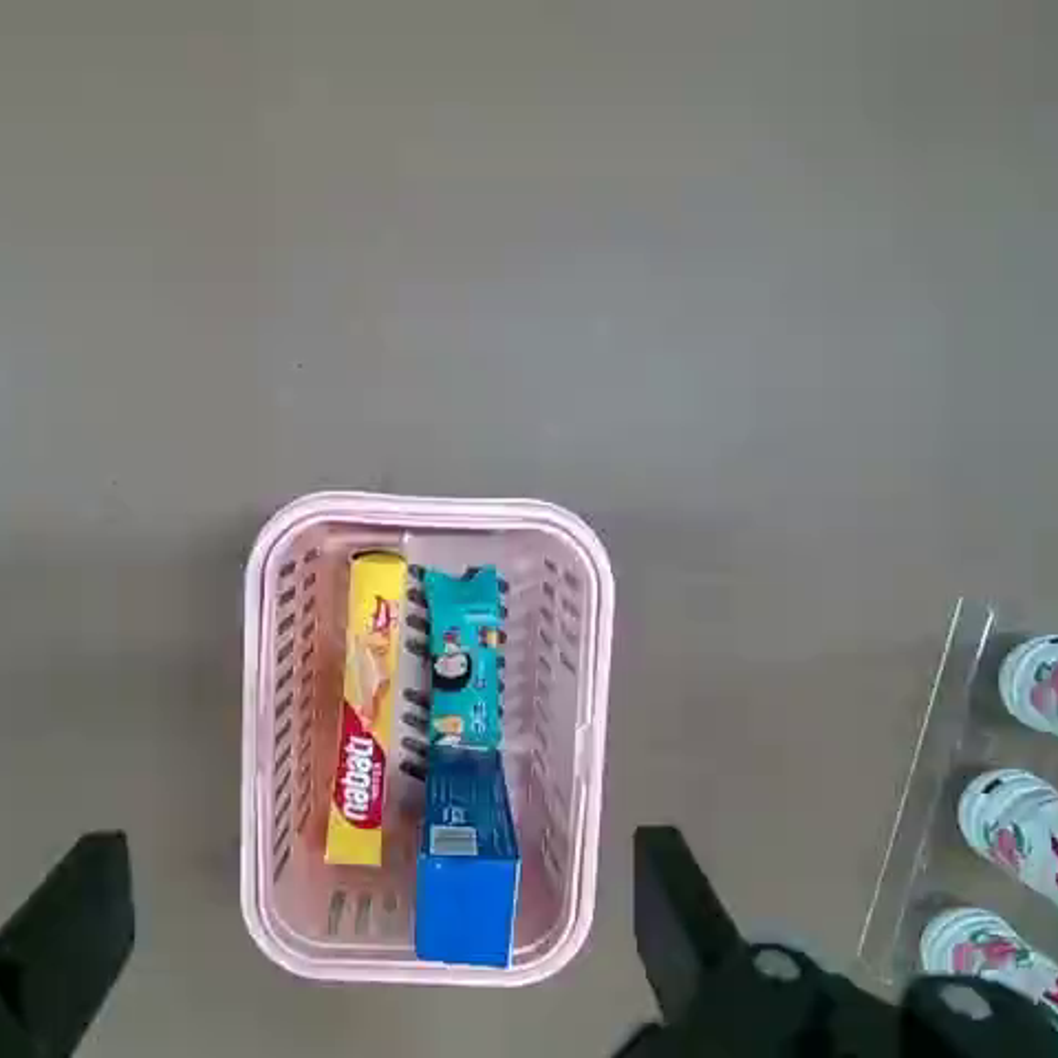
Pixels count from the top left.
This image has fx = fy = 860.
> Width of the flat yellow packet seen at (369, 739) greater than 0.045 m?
No
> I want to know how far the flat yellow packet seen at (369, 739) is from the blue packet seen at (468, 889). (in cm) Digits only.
11.2
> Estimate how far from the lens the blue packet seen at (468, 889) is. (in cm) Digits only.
45.4
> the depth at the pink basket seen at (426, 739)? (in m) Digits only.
0.625
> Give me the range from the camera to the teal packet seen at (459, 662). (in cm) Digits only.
58.1
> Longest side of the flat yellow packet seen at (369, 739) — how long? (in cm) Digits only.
19.9
